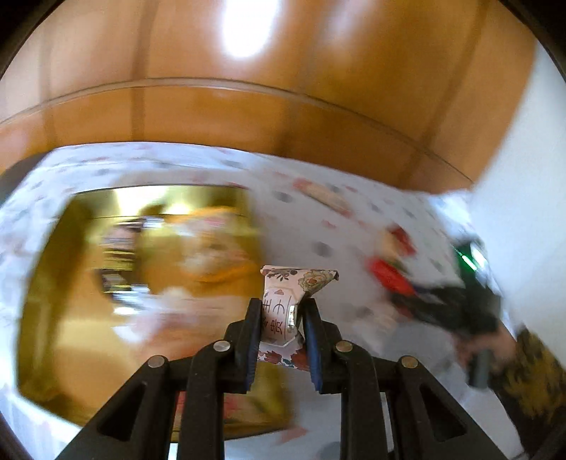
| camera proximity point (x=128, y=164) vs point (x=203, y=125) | Point (x=128, y=164) |
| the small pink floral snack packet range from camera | 106 millimeters |
